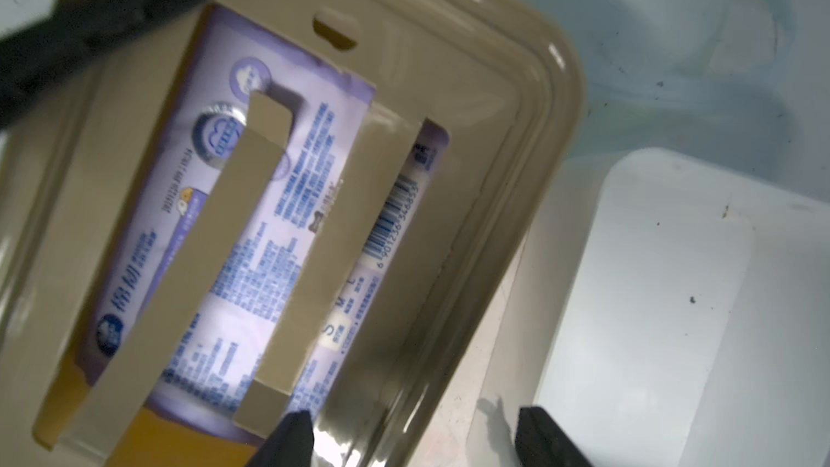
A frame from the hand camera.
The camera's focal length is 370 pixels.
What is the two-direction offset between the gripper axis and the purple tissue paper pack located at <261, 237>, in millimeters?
48 millimeters to the left, 27 millimeters up
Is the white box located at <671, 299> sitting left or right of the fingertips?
right
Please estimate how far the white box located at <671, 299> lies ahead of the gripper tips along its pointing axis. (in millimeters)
103 millimeters
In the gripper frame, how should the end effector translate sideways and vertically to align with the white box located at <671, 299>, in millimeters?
147 millimeters to the right, 45 millimeters down
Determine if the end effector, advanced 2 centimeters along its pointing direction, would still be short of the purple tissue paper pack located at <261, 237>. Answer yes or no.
yes
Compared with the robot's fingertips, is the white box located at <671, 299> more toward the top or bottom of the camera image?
top
